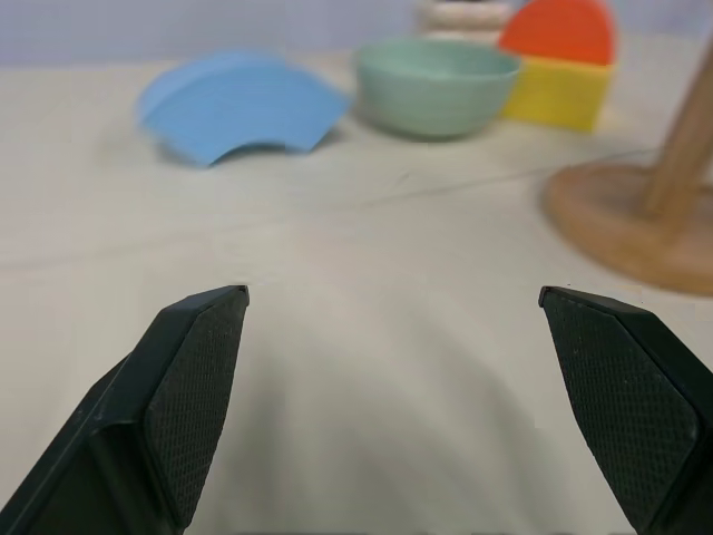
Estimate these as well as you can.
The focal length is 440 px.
what depth is the point at column 294, row 114 at
Use millimeters. Return JSON.
Answer:
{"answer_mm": 307}
From this vantage point, how far off is the point at column 430, row 369? Use millimeters. Return JSON.
Answer:
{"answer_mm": 165}
I'm wondering how far the point at column 430, row 369 is from the point at column 709, row 106. Use millimeters. Return JSON.
Answer:
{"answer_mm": 187}
what's the real distance the point at column 294, row 114 to the point at column 670, row 279
Use millimeters. Return JSON.
Answer:
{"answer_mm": 245}
